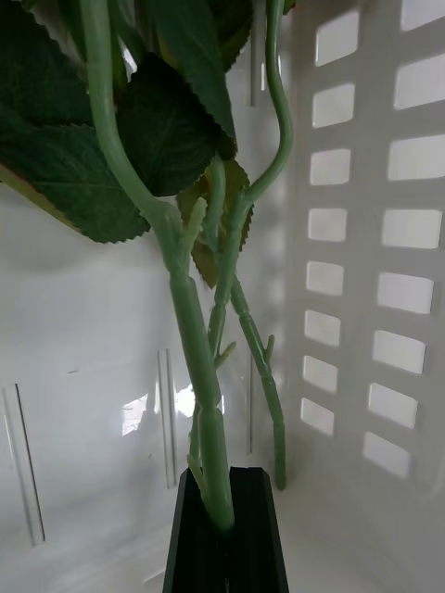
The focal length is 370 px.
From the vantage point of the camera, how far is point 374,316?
166 millimetres

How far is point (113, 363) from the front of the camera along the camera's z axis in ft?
0.53

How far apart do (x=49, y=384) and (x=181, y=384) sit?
6.1cm

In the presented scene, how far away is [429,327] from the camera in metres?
0.15

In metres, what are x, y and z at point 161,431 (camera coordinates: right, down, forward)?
(-0.028, 0.066, 0.181)

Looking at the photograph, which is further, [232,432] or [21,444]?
[232,432]

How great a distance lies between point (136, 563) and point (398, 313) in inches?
6.84

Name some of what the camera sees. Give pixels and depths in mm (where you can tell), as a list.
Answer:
- white slotted tray [372, 231]: 159 mm
- leafy green stem [191, 334]

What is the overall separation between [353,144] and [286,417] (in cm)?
15.4

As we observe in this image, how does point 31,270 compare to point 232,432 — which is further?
point 232,432

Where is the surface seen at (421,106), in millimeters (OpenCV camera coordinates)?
(77, -72, 136)

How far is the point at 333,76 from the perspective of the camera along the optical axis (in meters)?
0.16

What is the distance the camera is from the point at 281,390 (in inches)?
8.59

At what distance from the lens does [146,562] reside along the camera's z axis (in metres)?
0.18

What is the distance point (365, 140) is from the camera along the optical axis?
154mm

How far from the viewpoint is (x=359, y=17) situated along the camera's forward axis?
14.7 cm
